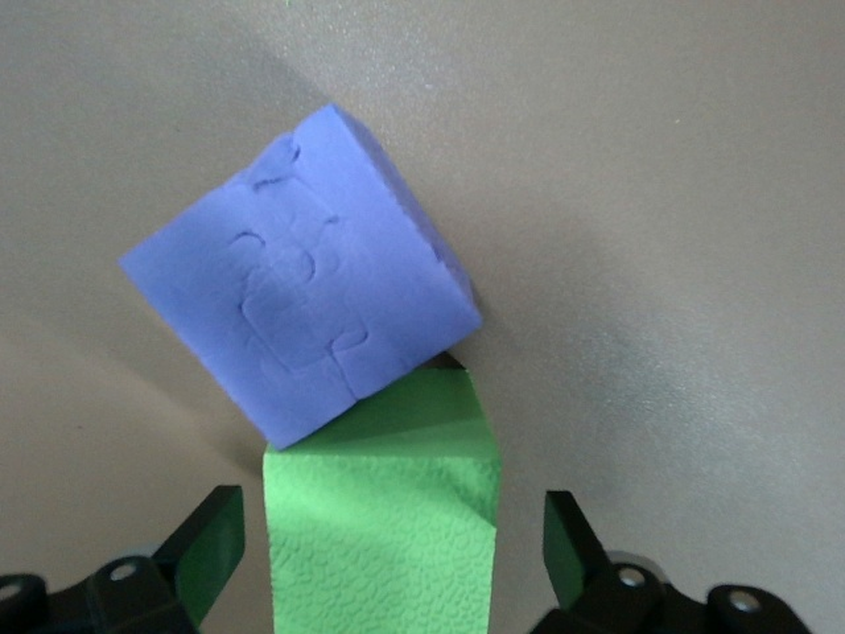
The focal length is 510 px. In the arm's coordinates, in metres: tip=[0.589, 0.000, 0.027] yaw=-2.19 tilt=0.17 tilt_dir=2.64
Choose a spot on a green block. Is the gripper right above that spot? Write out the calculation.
Green block: at (384, 535)
Spot straight below the gripper: (394, 516)
Error right in the picture ~ -0.001 m
Error up in the picture ~ 0.013 m (as if seen from straight overhead; perspective puts the point's pixel below the landing spot)
Picture right, in the arm's axes = (cos(yaw), sin(yaw)) = (cos(-2.19), sin(-2.19)) = (-0.580, -0.814)
Picture up, in the arm's axes = (-sin(yaw), cos(yaw)) = (0.814, -0.580)
Move = error right * picture right + error up * picture up = -0.001 * (-0.580, -0.814) + 0.013 * (0.814, -0.580) = (0.011, -0.007) m
New position = tip + move = (0.589, 0.000) + (0.011, -0.007) = (0.600, -0.007) m
Distance to move = sqrt(0.011**2 + (-0.007)**2) = 0.013 m
Lined up (within 0.02 m)? 0.013 < 0.02, so yes
